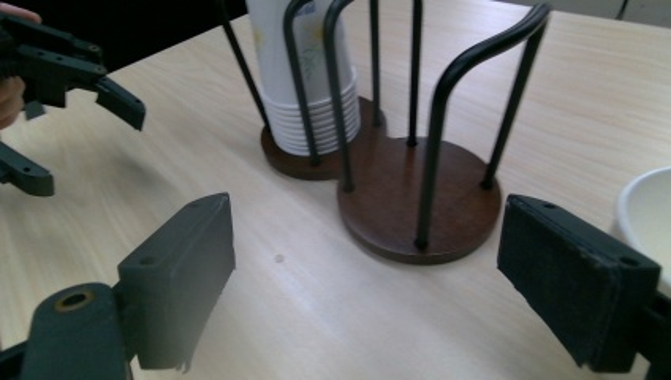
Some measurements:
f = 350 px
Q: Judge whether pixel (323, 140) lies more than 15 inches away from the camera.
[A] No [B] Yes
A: A
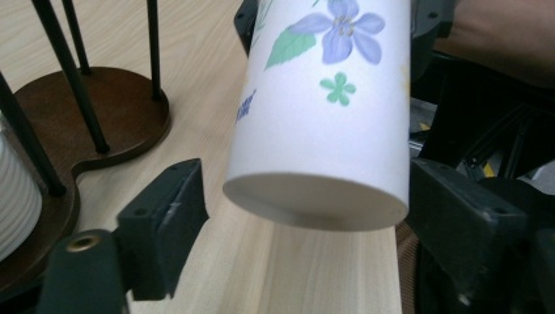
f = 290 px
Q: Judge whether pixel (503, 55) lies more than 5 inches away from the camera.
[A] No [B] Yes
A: B
